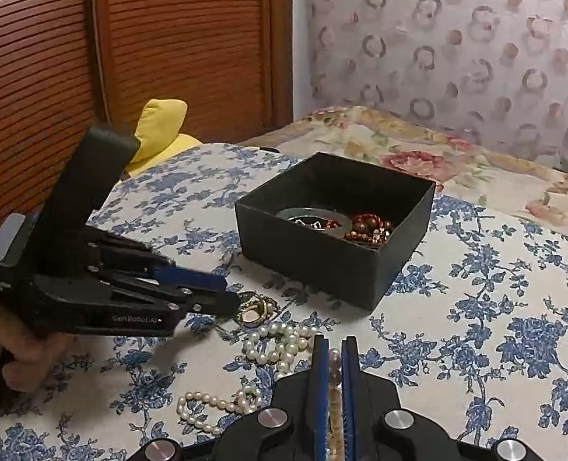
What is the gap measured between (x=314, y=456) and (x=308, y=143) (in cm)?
121.0

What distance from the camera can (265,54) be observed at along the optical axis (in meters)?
1.329

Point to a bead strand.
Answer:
(335,414)

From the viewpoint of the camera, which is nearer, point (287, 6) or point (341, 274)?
point (341, 274)

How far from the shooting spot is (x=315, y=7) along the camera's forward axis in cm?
203.4

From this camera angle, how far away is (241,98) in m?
1.316

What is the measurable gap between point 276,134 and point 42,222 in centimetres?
123.2

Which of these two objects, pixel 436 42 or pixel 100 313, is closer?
pixel 100 313

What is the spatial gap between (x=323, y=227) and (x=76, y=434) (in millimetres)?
275

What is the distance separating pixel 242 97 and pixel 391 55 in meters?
1.141

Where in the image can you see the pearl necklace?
(277, 341)

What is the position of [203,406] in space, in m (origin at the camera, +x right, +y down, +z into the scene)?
(-0.053, 0.108, 0.201)

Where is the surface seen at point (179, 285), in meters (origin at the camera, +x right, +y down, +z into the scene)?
(-0.074, 0.037, 0.244)

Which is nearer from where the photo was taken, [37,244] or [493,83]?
[37,244]

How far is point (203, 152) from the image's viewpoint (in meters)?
0.557

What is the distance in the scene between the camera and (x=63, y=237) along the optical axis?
0.521 ft

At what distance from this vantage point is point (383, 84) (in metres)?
2.059

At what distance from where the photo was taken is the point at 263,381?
21.5 cm

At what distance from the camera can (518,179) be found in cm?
104.3
